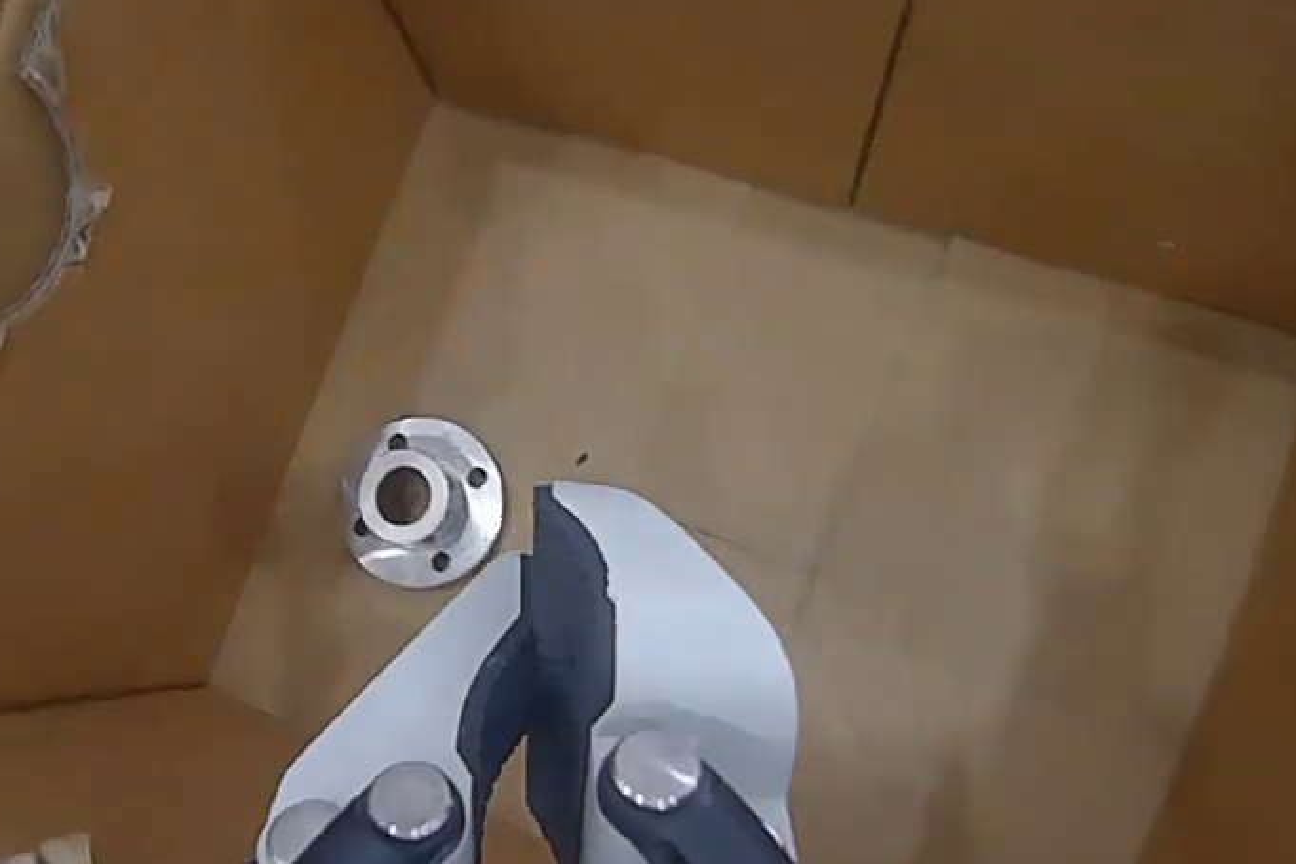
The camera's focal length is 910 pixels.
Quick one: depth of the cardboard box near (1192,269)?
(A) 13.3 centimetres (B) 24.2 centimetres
B
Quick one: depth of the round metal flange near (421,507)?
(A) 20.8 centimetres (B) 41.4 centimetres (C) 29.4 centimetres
C
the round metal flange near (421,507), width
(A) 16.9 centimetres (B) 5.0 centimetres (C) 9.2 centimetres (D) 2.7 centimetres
B
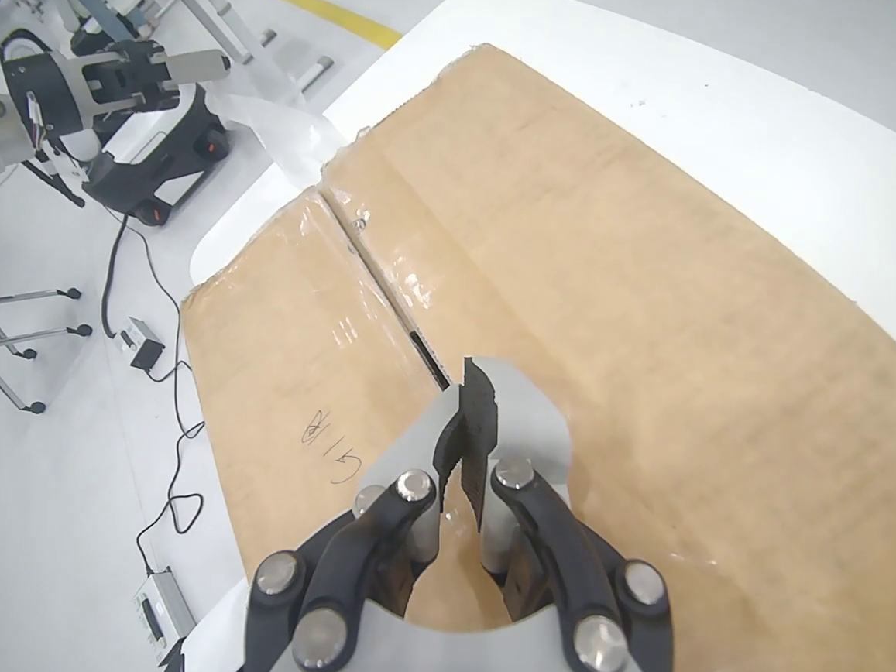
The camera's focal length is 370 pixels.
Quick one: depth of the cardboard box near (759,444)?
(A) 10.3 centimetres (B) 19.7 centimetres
A
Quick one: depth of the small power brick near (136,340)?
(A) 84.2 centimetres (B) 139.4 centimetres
B
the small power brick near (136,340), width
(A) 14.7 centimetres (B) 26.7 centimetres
A
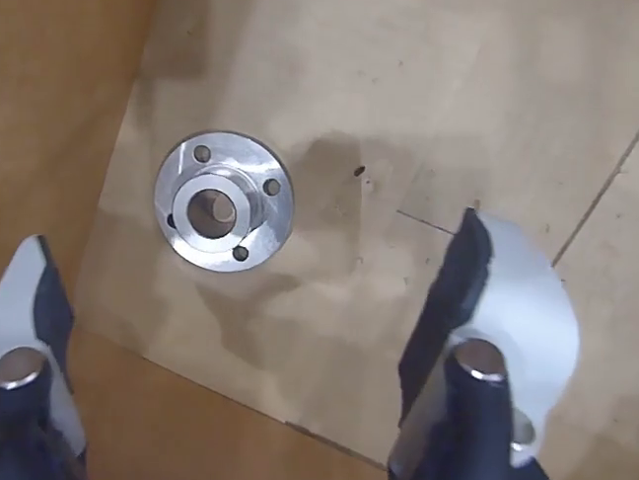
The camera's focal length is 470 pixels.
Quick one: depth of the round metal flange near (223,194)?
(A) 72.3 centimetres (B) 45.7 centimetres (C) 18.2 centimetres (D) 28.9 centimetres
C
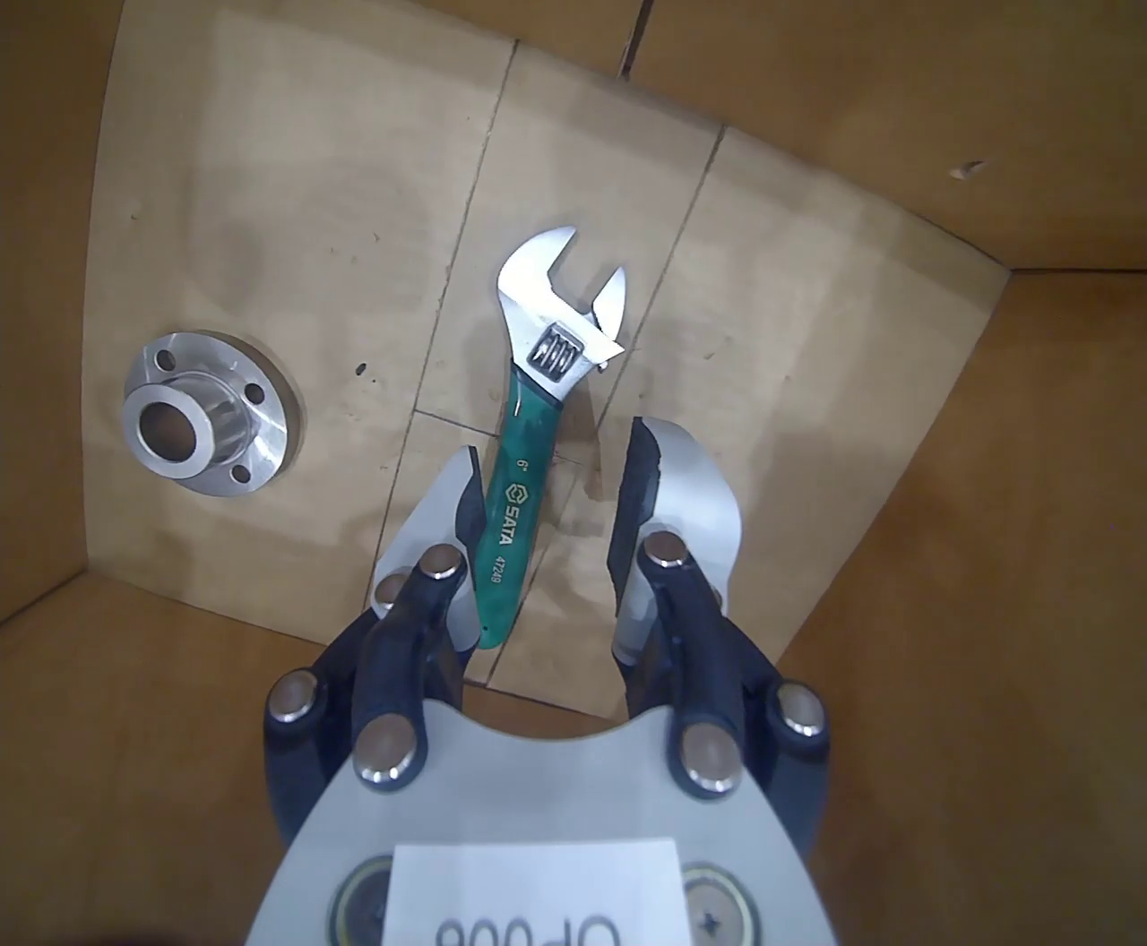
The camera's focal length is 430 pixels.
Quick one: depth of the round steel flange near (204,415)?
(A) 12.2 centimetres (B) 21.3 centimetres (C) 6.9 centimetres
A
